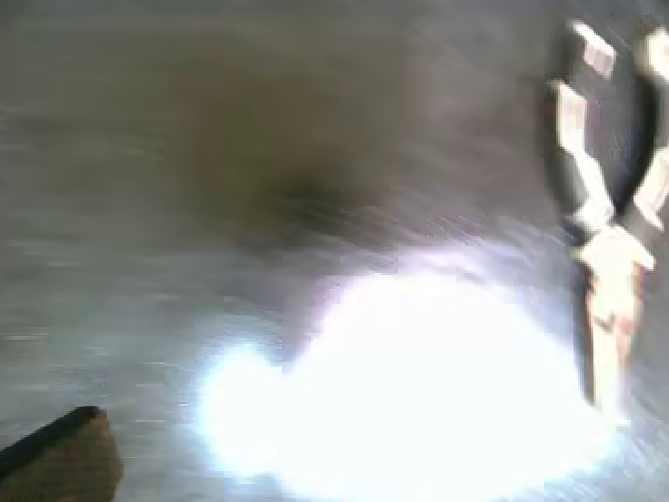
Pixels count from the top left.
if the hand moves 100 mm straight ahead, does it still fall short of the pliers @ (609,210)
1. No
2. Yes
2.

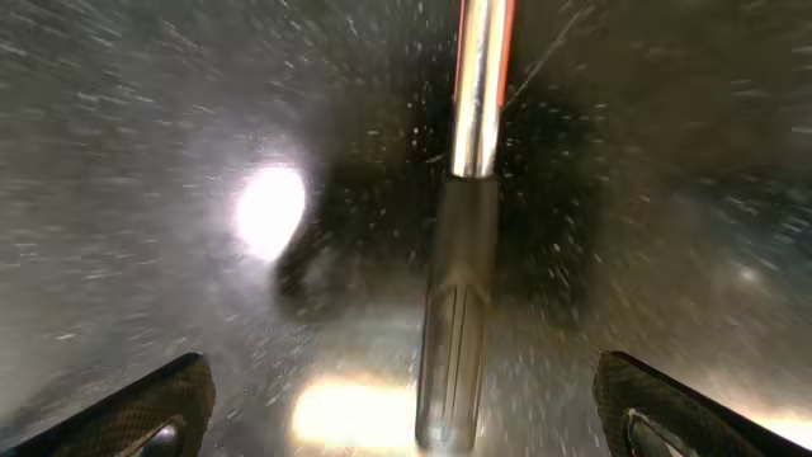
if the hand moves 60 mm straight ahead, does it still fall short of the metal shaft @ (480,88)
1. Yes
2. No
2.

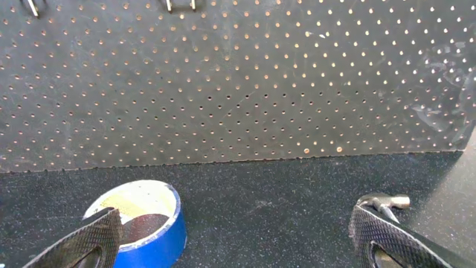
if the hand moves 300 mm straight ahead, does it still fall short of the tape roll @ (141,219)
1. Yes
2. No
2.

